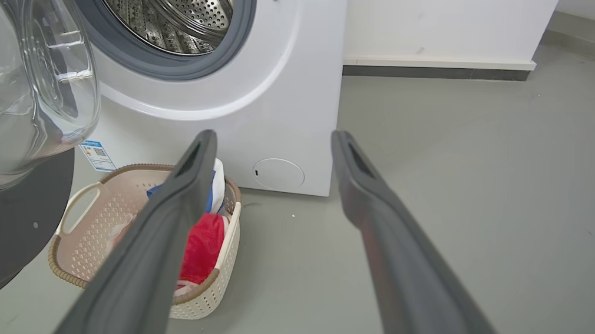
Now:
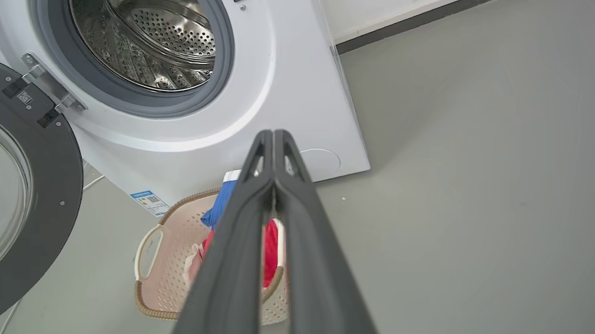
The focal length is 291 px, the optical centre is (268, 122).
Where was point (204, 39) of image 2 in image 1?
[210, 9]
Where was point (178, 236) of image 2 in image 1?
[115, 200]
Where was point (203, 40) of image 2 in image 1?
[209, 9]
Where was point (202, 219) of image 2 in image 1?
[148, 192]
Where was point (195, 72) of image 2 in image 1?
[189, 38]
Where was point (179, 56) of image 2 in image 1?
[180, 16]
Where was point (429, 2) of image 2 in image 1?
[430, 60]
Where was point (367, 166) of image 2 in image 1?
[327, 193]
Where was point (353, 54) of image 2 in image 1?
[345, 80]
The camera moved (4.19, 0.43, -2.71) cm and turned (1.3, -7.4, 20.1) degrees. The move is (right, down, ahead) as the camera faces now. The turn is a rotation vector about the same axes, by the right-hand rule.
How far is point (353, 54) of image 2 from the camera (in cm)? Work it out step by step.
Same point in image 1: (345, 80)
Lens distortion: small
With the camera's turn undone = (345, 80) rotated by (-1.3, 7.4, -20.1) degrees = (367, 54)
Parallax in x = 367 − 353 = 14 px
Pixels from centre = 367 − 268 = 99 px
Depth = (focal length × move right − pixels from centre × move ahead) ÷ parallax = (291 × 4.19 − 99 × (-2.71)) ÷ 14 = (1219.29 − (-268.29)) ÷ 14 = 1487.58 ÷ 14 = 106.3 cm
